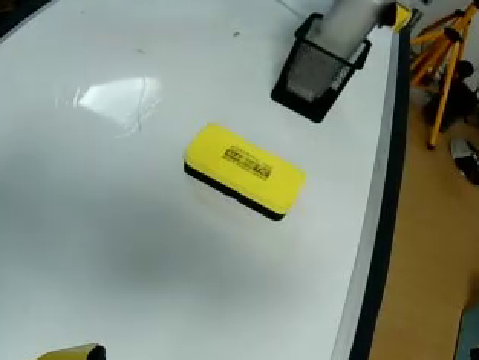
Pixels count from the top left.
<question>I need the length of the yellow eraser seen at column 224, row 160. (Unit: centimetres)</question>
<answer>It measures roughly 11.2 centimetres.</answer>
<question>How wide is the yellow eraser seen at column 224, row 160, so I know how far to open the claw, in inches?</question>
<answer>Best guess: 2.1 inches.</answer>
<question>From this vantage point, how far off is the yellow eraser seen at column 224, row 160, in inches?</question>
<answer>Approximately 11.5 inches.</answer>
